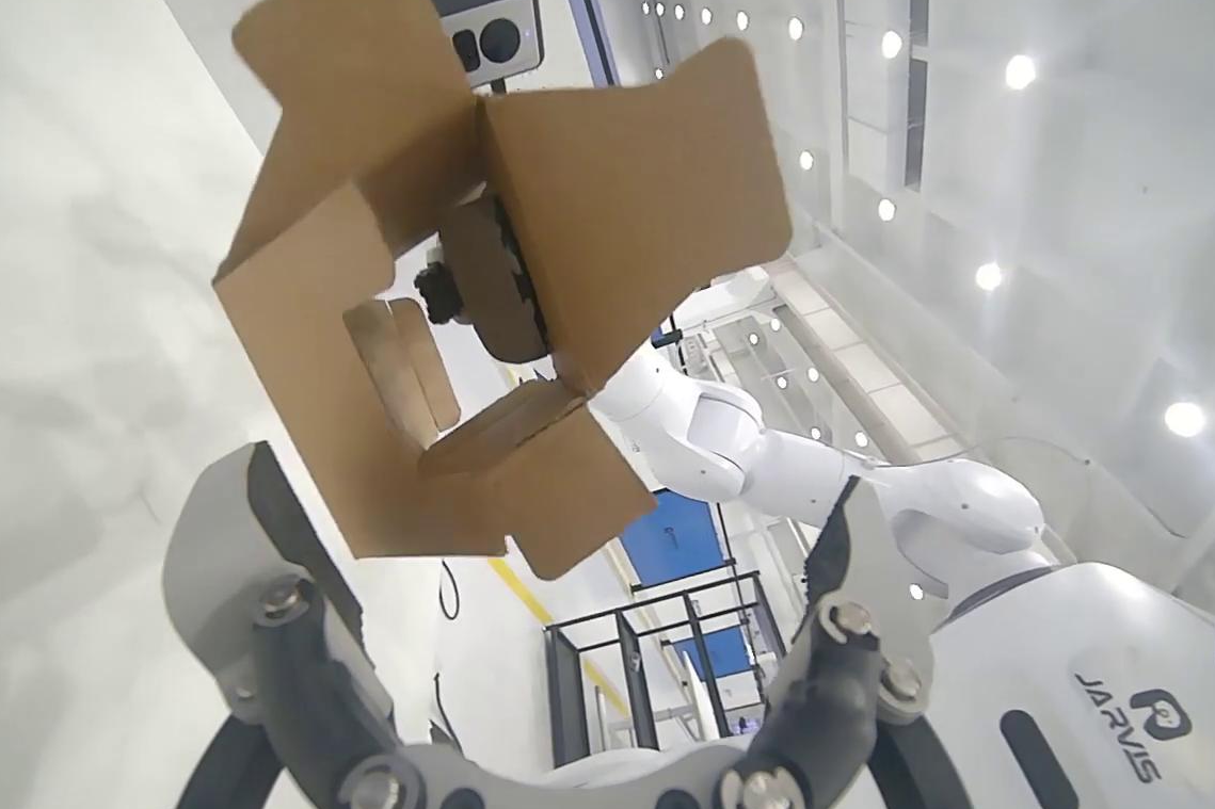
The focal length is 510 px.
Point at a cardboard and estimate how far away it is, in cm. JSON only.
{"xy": [642, 194], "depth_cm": 10.0}
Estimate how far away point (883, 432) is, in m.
4.912
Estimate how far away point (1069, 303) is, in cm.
326.0
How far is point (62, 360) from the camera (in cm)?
23.4
